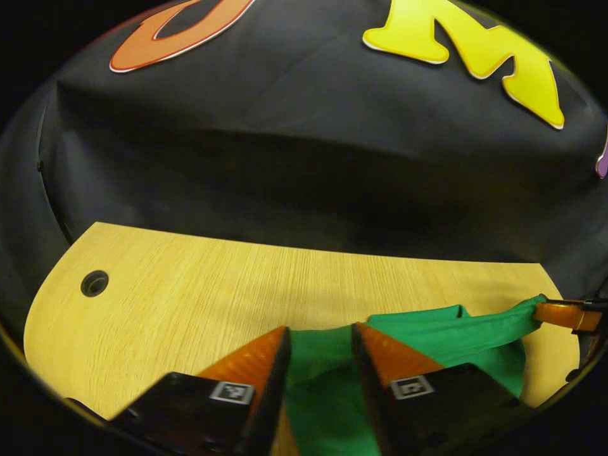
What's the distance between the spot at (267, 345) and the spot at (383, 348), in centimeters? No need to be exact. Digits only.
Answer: 6
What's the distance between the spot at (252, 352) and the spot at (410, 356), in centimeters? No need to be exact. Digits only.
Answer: 8
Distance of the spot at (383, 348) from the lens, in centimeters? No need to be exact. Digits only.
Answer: 8
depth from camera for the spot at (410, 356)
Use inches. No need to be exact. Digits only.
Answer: 3
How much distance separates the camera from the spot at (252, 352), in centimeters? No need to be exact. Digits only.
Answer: 8
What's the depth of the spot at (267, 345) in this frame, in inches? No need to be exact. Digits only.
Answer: 4
